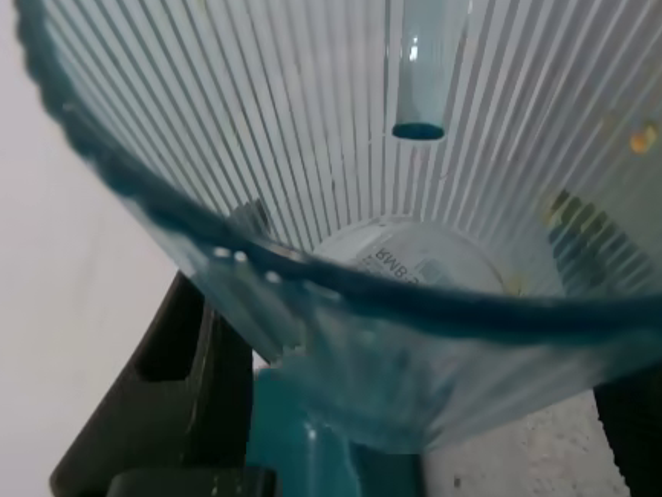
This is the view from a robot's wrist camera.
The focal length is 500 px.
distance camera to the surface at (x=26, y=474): 55.9cm
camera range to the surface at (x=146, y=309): 46.5cm
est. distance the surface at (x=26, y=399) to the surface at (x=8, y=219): 20.3cm
